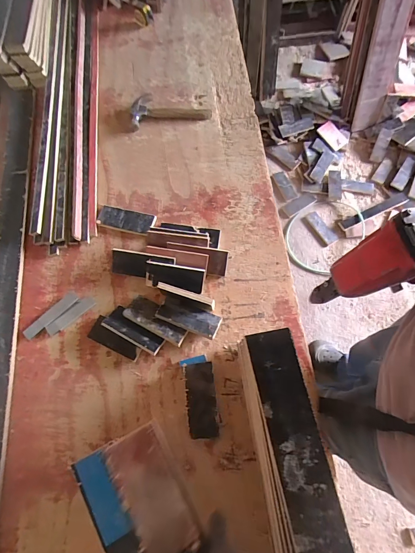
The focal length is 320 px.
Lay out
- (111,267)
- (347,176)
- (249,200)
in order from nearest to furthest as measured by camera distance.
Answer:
(111,267)
(249,200)
(347,176)

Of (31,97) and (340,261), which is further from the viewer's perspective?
(31,97)

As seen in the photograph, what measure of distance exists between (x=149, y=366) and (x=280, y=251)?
43.8 cm

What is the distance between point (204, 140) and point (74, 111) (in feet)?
1.28

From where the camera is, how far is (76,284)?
0.80m

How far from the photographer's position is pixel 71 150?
0.91 meters

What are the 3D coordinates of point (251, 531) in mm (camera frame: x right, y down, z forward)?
(86, 501, 621)

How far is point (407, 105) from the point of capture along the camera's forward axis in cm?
200.8

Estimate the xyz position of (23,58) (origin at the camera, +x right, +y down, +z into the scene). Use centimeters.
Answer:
(-53.0, -63.0, 91.5)

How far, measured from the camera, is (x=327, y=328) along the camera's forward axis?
4.747 ft

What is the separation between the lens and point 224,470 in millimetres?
660

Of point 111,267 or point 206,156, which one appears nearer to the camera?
point 111,267

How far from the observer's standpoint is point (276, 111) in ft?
6.54

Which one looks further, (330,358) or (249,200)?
(330,358)

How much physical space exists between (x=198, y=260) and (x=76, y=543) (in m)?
0.63

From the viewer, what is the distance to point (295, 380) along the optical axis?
53.3 cm

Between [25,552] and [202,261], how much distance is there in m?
0.69

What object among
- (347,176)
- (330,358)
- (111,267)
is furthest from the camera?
(347,176)

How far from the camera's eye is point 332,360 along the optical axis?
131.9cm

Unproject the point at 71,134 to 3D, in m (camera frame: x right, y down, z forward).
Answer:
(-0.393, -0.410, 0.916)

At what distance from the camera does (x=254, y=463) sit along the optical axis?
66.6 cm

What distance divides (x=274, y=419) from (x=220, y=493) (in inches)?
10.19

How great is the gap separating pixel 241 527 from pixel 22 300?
703mm
